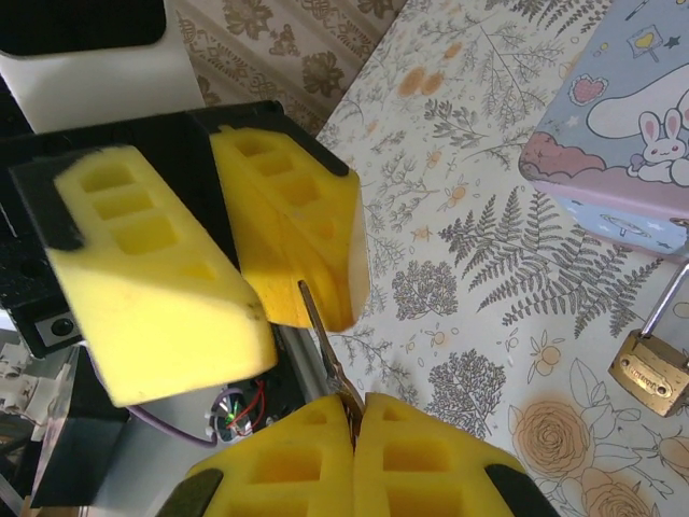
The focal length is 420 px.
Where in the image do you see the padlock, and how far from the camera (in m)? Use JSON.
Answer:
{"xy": [649, 372], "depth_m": 0.184}

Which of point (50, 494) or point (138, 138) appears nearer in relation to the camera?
point (138, 138)

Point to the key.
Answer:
(328, 350)

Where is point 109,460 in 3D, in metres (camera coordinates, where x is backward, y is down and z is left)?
(-0.712, 0.346, 0.409)

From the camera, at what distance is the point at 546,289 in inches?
10.07

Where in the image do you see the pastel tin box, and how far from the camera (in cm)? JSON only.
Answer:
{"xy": [614, 129], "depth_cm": 18.2}

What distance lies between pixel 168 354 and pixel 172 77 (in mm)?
96

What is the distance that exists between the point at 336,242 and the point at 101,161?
59 mm

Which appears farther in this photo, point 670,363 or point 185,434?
point 185,434

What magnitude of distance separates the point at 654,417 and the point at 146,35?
0.828 feet

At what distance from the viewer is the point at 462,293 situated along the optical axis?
0.303 metres

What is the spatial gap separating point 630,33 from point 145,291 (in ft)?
0.772

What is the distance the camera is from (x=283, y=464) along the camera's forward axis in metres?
0.073

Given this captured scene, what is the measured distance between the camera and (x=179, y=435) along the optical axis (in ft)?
1.280

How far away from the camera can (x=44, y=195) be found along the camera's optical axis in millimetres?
84

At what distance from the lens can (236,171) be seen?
0.106 m

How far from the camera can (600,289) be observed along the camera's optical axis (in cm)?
23.2

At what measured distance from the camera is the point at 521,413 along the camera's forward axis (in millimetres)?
237

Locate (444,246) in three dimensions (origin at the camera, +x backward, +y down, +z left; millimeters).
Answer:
(-336, -10, -77)
